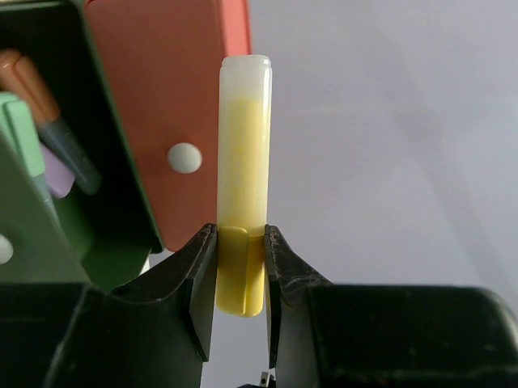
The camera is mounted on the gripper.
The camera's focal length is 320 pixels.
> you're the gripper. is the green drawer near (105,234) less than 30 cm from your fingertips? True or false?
True
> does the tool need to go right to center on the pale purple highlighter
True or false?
False
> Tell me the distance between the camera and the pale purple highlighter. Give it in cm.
21.6
